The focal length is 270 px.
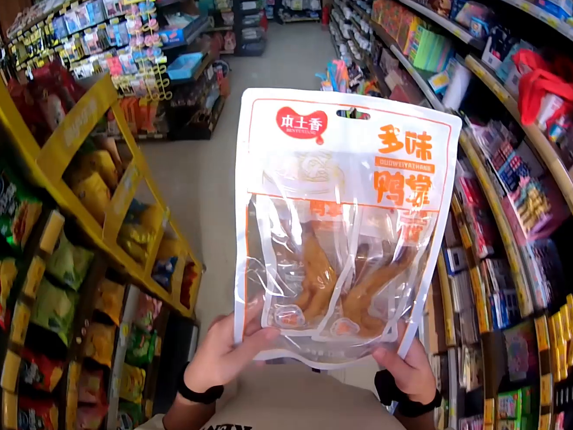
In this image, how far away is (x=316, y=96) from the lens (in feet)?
0.67

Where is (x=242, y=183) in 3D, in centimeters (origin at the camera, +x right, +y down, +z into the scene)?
(-3.7, -2.7, 22.2)

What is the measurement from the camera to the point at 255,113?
0.681 feet

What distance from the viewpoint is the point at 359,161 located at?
207 mm

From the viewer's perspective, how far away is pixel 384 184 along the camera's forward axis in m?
0.21

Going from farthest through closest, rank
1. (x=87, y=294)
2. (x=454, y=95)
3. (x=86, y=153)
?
(x=454, y=95)
(x=86, y=153)
(x=87, y=294)

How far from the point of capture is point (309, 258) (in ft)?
0.74

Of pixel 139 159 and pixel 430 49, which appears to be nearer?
pixel 139 159

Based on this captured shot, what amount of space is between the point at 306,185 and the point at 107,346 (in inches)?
32.19

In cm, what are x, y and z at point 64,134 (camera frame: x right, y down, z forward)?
(-49.4, -17.3, 41.8)

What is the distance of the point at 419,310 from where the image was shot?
23.5cm

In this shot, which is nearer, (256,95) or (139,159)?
(256,95)

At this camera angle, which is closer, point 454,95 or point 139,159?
point 139,159

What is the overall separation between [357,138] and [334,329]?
0.17 metres

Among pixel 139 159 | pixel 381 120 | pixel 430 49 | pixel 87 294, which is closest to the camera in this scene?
pixel 381 120

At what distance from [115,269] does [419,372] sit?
2.737 ft

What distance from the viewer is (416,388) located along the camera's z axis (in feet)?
0.78

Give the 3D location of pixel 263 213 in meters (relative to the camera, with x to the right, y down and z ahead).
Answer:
(-0.019, -0.001, 0.225)

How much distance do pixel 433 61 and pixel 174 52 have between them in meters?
1.83

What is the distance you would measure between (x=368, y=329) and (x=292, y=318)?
79mm

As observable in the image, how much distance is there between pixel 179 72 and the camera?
165.5 cm

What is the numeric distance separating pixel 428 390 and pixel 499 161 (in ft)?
2.55

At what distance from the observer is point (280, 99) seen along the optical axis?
205 mm
